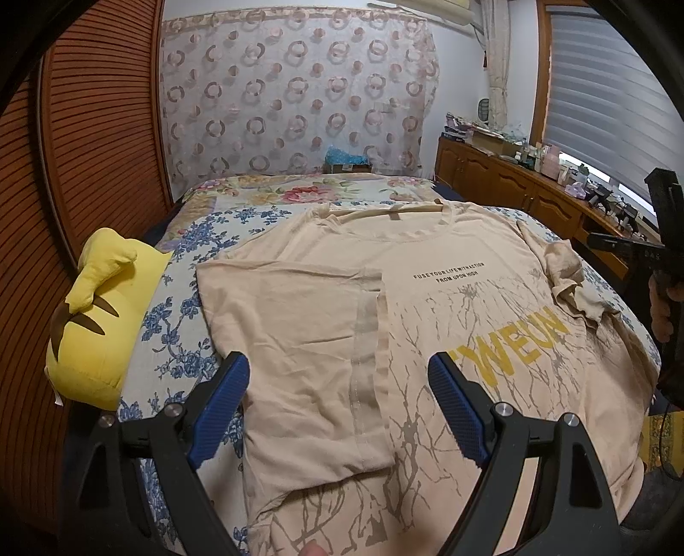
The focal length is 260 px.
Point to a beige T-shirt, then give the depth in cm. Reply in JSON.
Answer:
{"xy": [449, 308], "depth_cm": 22.5}

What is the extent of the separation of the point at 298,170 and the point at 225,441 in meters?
2.12

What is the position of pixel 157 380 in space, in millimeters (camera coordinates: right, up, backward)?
(-133, -71, -150)

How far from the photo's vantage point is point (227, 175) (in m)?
1.84

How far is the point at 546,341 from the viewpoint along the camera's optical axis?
19.0 centimetres

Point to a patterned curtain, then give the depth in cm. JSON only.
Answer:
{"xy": [299, 94], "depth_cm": 158.3}

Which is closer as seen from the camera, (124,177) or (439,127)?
(124,177)

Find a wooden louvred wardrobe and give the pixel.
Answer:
[94, 141]

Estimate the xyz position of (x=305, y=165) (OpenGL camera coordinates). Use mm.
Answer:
(-272, 950, -1952)

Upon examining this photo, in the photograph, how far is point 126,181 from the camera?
0.64 meters

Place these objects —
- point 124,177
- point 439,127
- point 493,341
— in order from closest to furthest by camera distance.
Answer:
point 493,341 → point 124,177 → point 439,127

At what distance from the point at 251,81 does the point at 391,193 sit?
1383 mm

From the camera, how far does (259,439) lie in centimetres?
12.3

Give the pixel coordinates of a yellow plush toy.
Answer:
(98,317)

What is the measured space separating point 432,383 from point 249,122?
2.10 m

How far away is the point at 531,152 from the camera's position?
53.79 inches

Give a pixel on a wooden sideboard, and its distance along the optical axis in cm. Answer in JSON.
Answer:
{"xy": [513, 180], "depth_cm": 132.5}

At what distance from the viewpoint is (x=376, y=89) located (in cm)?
164.2

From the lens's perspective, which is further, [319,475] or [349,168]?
[349,168]

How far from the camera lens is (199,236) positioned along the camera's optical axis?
31.0cm

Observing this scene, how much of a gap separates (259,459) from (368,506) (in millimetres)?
64

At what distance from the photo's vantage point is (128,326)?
0.35 metres
